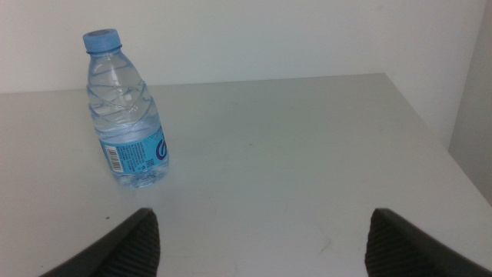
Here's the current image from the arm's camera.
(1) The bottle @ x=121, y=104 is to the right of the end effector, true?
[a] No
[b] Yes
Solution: [a] No
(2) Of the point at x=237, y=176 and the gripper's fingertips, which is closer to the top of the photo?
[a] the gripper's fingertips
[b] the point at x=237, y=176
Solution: [b] the point at x=237, y=176
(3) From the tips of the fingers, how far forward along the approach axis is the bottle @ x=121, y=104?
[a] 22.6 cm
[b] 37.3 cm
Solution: [a] 22.6 cm
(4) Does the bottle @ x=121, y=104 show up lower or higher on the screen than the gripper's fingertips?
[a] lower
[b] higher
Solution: [b] higher
